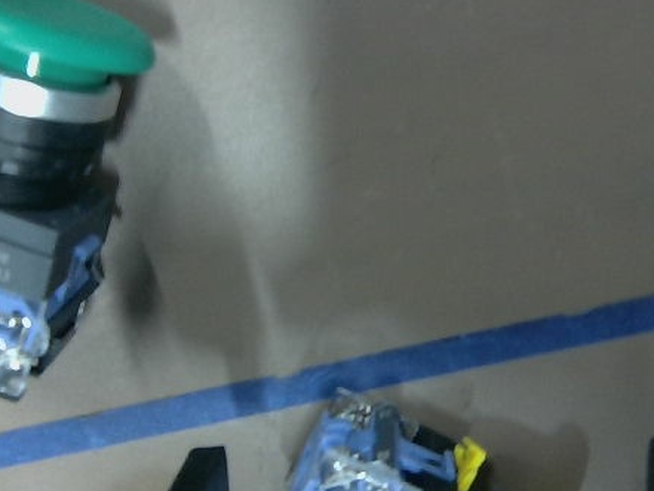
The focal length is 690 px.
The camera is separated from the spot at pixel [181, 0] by 5.9 inches.
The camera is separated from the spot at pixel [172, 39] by 6.0 inches.
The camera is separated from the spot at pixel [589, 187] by 6.2 inches.
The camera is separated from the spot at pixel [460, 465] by 6.9 inches.
